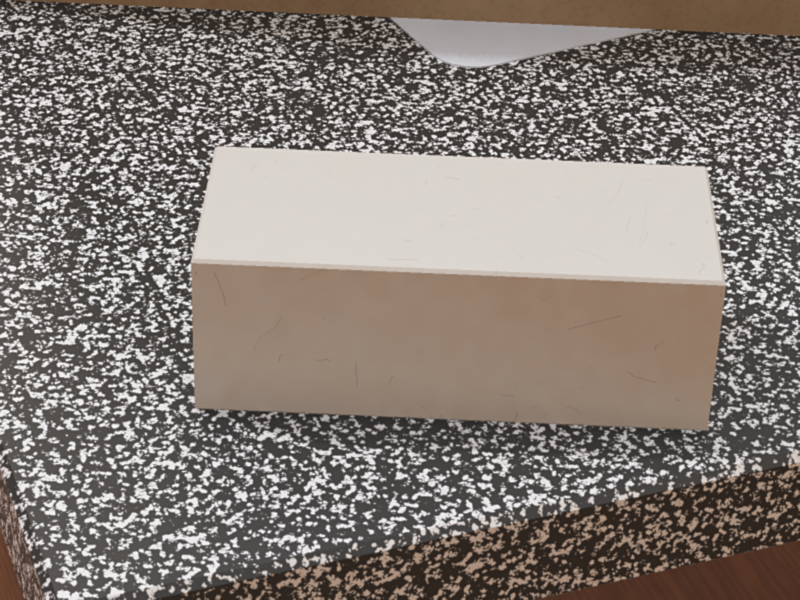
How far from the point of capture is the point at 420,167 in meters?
0.568

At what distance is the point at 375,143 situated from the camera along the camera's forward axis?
668 mm

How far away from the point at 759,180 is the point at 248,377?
0.188 meters

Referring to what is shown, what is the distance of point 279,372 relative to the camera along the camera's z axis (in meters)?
0.546

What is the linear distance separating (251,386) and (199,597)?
0.217 ft

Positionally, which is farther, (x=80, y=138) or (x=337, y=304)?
(x=80, y=138)

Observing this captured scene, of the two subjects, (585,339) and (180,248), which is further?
(180,248)

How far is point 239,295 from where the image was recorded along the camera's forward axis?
53.4cm

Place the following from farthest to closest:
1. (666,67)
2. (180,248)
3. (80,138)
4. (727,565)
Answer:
(727,565) > (666,67) > (80,138) > (180,248)

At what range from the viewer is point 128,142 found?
66.5cm

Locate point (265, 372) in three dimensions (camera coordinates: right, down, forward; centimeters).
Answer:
(-3.3, 1.8, 54.6)

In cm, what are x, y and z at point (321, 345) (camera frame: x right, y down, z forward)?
(-1.9, 1.1, 54.1)

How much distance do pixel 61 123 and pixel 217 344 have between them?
0.157 meters

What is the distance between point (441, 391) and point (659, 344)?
0.179 ft

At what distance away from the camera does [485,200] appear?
0.556m

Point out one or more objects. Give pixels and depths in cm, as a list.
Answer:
- box (457, 288): 53.0 cm

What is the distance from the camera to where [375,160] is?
1.873 feet

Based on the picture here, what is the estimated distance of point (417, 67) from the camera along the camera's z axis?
710mm
